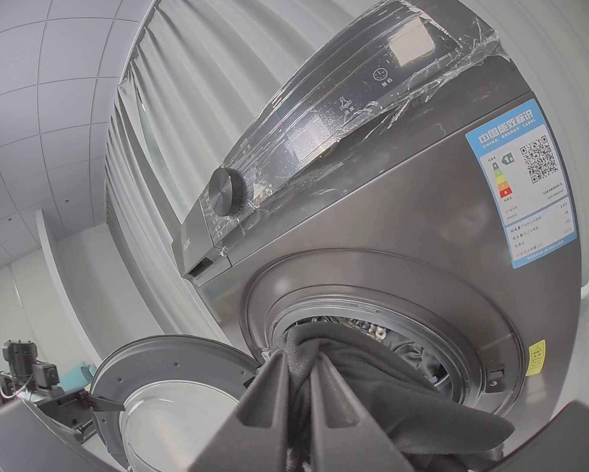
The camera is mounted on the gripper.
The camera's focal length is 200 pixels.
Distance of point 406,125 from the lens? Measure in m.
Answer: Around 0.123 metres.
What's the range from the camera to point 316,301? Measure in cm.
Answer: Around 23.9 centimetres.
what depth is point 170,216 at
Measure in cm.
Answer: Around 135.8 centimetres.
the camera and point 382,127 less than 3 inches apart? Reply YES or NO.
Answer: NO.
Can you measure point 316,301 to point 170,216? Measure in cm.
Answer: Around 149.2 centimetres.
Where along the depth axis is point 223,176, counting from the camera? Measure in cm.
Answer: Around 22.6 centimetres.
